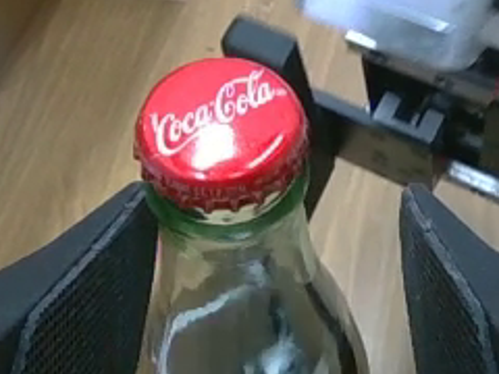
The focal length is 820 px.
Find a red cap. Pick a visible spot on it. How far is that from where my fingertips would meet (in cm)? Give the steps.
Where the fingertips would meet: at (274, 204), depth: about 14.9 cm
Red cap: at (223, 127), depth: about 13.1 cm
Forward = object depth - fingertip depth = 13.1 - 14.9 = -1.8 cm
Right of the fingertips: about -0.7 cm
Down from the fingertips: about -1.4 cm
Straight-line distance = sqrt(forward^2 + right^2 + down^2) = sqrt((-1.8)^2 + (-0.7)^2 + (-1.4)^2) = 2.4 cm
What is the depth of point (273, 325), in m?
0.17
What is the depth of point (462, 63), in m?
0.17
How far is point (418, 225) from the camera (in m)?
0.12
